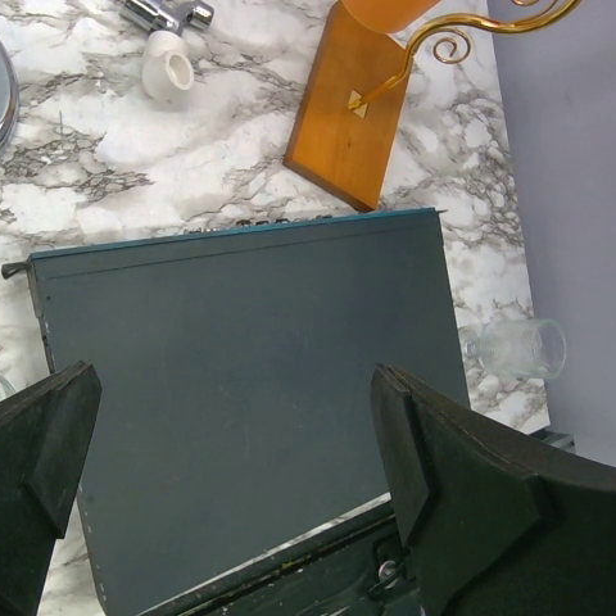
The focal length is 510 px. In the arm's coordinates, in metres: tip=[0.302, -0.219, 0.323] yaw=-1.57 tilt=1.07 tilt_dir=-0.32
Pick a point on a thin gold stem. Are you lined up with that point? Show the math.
Thin gold stem: at (447, 25)
Spot straight below the gripper: (59, 371)
Gap right in the picture ≈ 0.276 m
Gap up in the picture ≈ 0.299 m
Picture right, in the arm's axes = (cos(yaw), sin(yaw)) = (cos(-1.57), sin(-1.57)) = (0.001, -1.000)
Picture up, in the arm's axes = (-sin(yaw), cos(yaw)) = (1.000, 0.001)
Move = gap right × picture right + gap up × picture up = 0.276 × (0.001, -1.000) + 0.299 × (1.000, 0.001) = (0.299, -0.276) m
Target = tip + move = (0.302, -0.219) + (0.299, -0.276) = (0.601, -0.495) m
Length of the move = √(0.299² + (-0.276)²) = 0.407 m
Lined up (within 0.02 m)? 0.407 ≥ 0.02, so no
